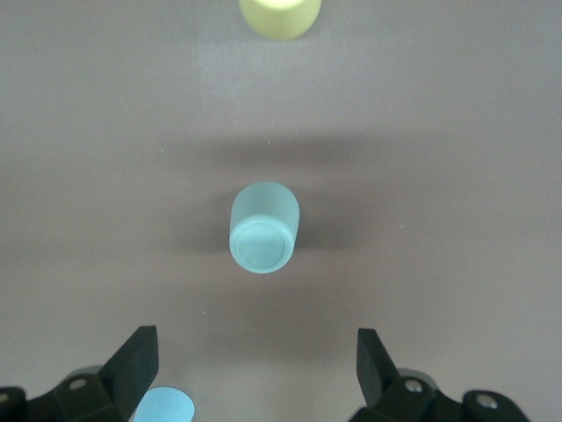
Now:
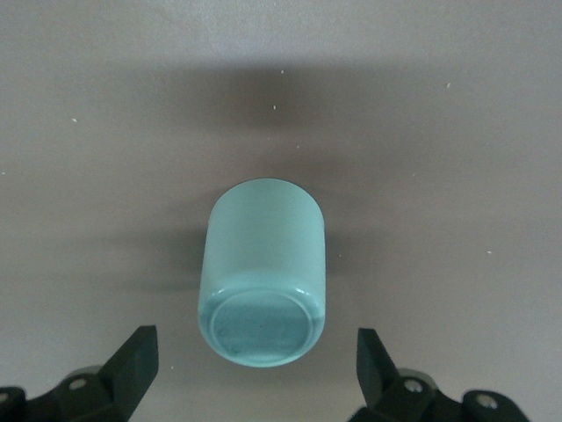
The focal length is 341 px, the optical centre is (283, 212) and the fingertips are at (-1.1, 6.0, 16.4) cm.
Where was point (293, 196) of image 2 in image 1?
[280, 188]
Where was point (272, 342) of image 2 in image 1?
[267, 255]
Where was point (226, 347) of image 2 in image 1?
[243, 258]
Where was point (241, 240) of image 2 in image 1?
[251, 207]
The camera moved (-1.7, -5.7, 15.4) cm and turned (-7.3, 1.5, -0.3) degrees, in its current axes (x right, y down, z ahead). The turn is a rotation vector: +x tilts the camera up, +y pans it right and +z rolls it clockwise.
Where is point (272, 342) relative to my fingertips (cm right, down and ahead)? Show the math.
Match in image 1: (267, 255)
Lens distortion: small
Without the rotation = (267, 255) rotated by (7.3, -1.5, 0.3) degrees = (258, 211)
Shift in y = 211 - 342 = -131 px
Pixels from centre = 211 - 212 = -1 px
Depth = (focal length × move down - pixels from centre × move ahead) / shift = (341 × (-5.7) - (-1) × 15.4) / (-131) = (-1943.7 - (-15.4)) / (-131) = -1928.3 / (-131) = 14.7 cm
Right of the camera = (x - centre x) × depth / focal length = (272 - 283) × 14.7 / 341 = -0.5 cm
Down from the camera = (y - centre y) × depth / focal length = (342 - 212) × 14.7 / 341 = 5.6 cm
Offset = (right, down, depth) - fingertips = (-0.5, 5.6, 14.7) - (-1.1, 6.0, 16.4) = (0.6, -0.4, -1.7) cm
Between the fingers? yes
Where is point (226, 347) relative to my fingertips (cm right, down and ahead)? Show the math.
Match in image 1: (243, 258)
Lens distortion: small
Without the rotation = (243, 258) rotated by (7.3, -1.5, 0.3) degrees = (234, 214)
Shift in y = 214 - 347 = -133 px
Pixels from centre = 214 - 212 = 2 px
Depth = (focal length × move down - pixels from centre × move ahead) / shift = (341 × (-5.7) - 2 × 15.4) / (-133) = (-1943.7 - 30.8) / (-133) = -1974.5 / (-133) = 14.8 cm
Right of the camera = (x - centre x) × depth / focal length = (226 - 283) × 14.8 / 341 = -2.5 cm
Down from the camera = (y - centre y) × depth / focal length = (347 - 212) × 14.8 / 341 = 5.9 cm
Offset = (right, down, depth) - fingertips = (-2.5, 5.9, 14.8) - (-1.1, 6.0, 16.4) = (-1.4, -0.1, -1.6) cm
Between the fingers? yes
